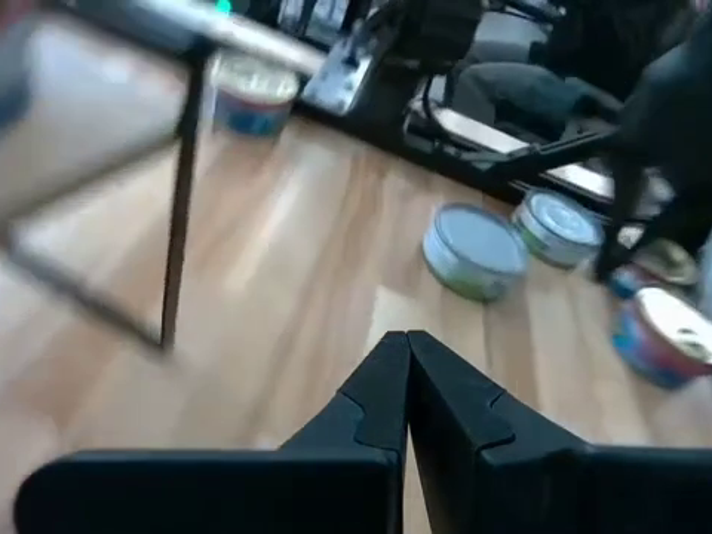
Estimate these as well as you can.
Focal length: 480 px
1. The spot at pixel (x=678, y=361) closer than 800 mm to the lens?
yes
2. what's the real distance the spot at pixel (x=586, y=374) to the spot at pixel (x=678, y=361)
Measure in millimetres.
73 mm
3. Report the depth value at the spot at pixel (x=709, y=82). Measure in millimetres.
233 mm
4. Work out how far the spot at pixel (x=586, y=374) is from the camera's viewpoint. Measure in millimetres.
372 mm
